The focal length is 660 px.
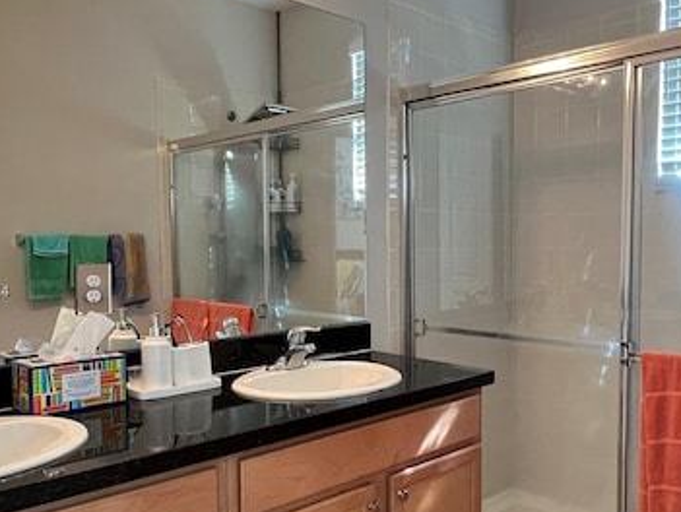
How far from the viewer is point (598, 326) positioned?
256cm

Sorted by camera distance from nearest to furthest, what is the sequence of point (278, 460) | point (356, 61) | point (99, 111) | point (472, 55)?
point (278, 460) → point (99, 111) → point (356, 61) → point (472, 55)

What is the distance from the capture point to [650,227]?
2439 millimetres

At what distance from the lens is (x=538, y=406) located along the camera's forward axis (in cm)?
275

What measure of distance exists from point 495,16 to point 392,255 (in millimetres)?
1224

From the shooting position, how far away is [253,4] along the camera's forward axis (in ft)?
6.56

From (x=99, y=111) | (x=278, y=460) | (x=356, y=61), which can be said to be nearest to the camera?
(x=278, y=460)

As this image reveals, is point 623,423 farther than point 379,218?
No

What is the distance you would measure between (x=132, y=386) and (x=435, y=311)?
4.16 ft

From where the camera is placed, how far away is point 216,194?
1935mm

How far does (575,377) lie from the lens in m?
2.64

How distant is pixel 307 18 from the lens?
2.12 metres

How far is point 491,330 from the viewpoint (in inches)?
107

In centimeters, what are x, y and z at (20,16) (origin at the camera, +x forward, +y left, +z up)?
(158, 72, 53)

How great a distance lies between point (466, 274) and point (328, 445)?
1338 millimetres

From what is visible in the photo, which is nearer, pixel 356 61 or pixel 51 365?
pixel 51 365

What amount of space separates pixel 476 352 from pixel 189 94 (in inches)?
58.3

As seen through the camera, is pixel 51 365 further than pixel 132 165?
No

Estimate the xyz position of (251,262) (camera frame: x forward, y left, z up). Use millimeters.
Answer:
(2047, 268, -25)

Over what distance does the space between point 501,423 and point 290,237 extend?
4.18 ft

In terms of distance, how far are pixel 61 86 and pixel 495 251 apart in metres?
1.78

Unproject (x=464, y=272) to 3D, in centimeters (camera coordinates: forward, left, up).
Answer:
(265, -51, -7)

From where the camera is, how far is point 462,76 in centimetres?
244
